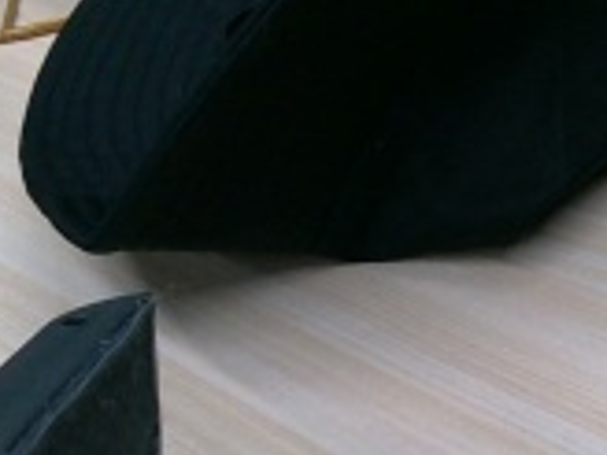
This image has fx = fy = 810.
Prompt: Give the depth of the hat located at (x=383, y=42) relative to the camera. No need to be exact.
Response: Approx. 20 cm

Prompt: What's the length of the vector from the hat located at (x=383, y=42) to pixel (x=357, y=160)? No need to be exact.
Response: Approx. 4 cm

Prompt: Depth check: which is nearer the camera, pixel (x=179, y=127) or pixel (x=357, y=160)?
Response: Pixel (x=179, y=127)

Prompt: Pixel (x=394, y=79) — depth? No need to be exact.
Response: Approx. 21 cm

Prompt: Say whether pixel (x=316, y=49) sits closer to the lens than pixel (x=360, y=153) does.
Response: Yes

